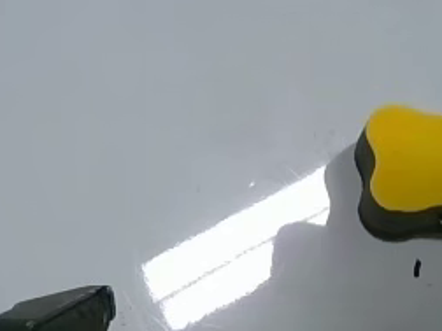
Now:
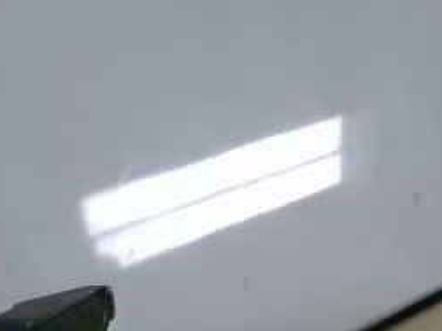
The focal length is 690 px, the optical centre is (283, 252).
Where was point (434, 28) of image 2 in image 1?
out of view
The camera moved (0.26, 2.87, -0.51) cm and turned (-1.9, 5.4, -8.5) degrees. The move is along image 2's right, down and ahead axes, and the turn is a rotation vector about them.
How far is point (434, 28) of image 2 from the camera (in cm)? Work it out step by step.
Match in image 1: out of view, so can't triangulate
Depth ≈ 25.3 cm
